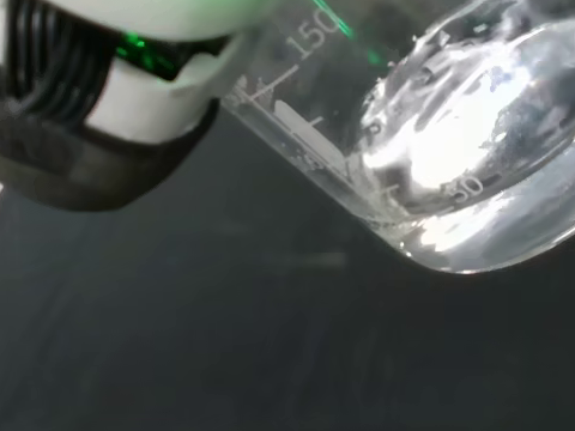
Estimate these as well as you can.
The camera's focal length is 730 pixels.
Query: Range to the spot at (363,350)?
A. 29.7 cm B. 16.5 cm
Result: A
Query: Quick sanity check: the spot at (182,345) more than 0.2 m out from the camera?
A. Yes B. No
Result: A
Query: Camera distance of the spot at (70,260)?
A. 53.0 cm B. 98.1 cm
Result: A
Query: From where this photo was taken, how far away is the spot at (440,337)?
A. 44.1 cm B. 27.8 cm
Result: B
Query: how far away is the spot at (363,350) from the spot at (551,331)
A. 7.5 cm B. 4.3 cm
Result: A
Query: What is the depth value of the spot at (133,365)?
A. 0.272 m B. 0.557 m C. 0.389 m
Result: C
